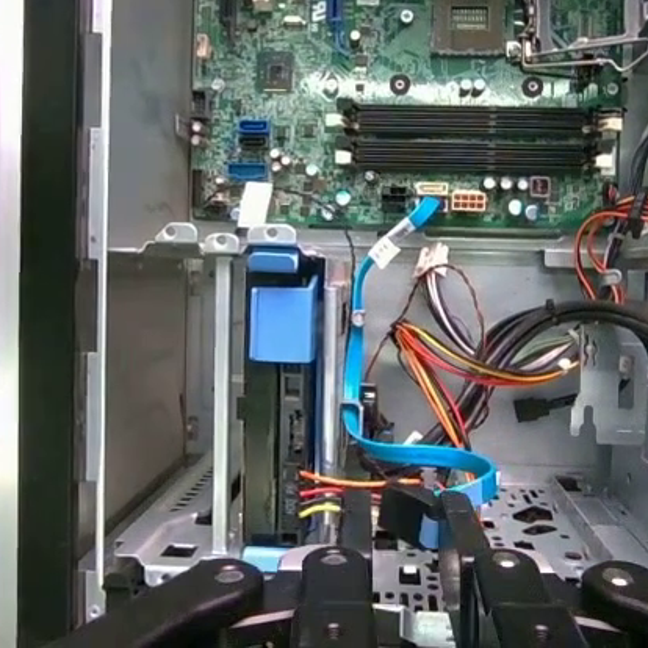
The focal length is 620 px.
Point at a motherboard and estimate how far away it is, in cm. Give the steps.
Location: (381, 36)
Edge pixels: (195, 54), (617, 66)
Size in pixels = sqrt((617 - 195)**2 + (66 - 54)**2) = 422 px
Actual size ~ 23.7 cm
Depth = focal length * actual size / size in pixels = 620 * 23.7 / 422 = 34.8 cm
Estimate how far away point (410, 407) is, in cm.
36.4
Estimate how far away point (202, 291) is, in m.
0.373
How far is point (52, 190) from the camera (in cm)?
20.2
